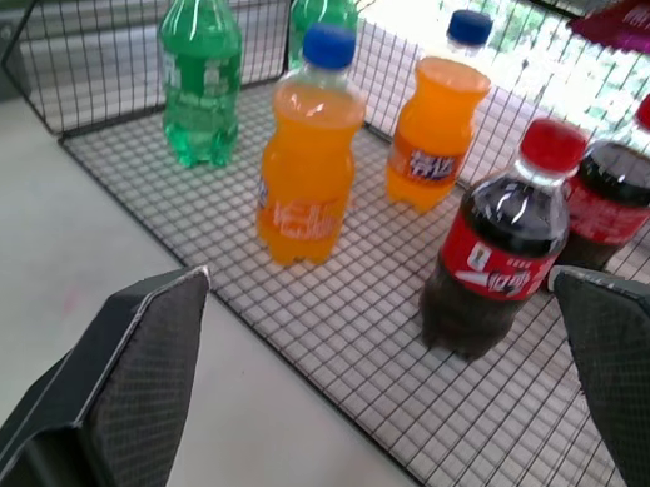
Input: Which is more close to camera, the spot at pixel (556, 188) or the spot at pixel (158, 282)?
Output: The spot at pixel (158, 282)
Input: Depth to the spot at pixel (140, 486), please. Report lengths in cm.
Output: 6.8 cm
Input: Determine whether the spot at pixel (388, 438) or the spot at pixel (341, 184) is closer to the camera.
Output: The spot at pixel (388, 438)
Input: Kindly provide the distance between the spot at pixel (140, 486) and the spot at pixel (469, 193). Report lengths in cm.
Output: 26.6 cm
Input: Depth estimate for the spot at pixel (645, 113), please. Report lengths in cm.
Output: 32.1 cm
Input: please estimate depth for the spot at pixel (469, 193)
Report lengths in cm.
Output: 29.9 cm
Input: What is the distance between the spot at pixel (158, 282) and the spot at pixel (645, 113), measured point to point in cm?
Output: 35.1 cm
